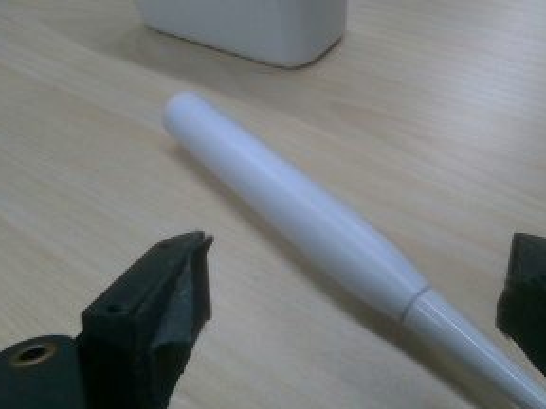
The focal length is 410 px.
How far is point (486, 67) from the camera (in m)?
0.249
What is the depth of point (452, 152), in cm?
20.4
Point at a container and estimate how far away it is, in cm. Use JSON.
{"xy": [249, 25], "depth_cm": 23.6}
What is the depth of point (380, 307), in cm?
14.2
